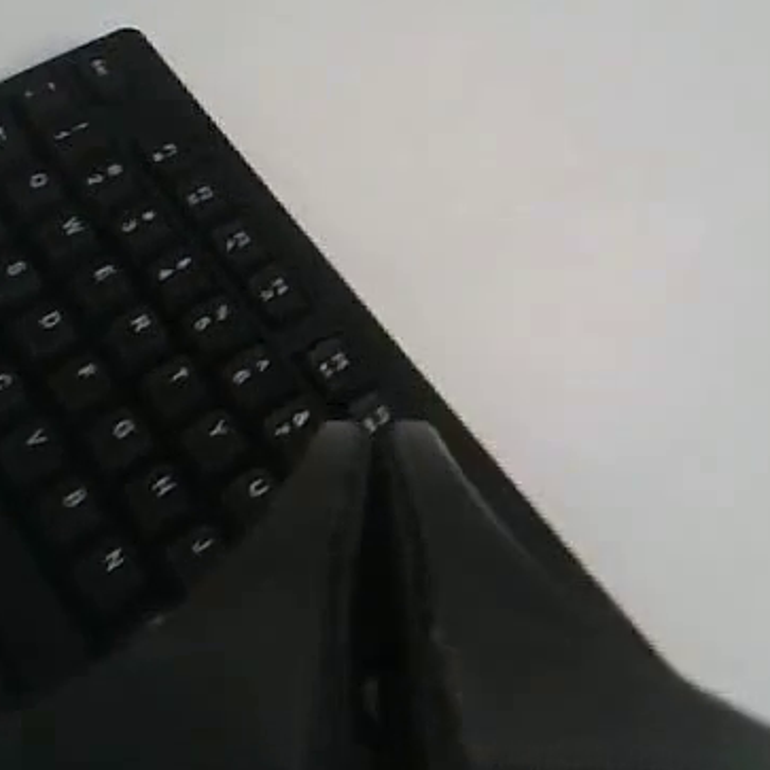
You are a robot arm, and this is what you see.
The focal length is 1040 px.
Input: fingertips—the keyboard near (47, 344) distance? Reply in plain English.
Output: I'd put it at 17.4 centimeters.
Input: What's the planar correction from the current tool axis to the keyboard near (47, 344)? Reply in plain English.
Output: Move the gripper 8.1 centimeters to the left and 4.2 centimeters down.
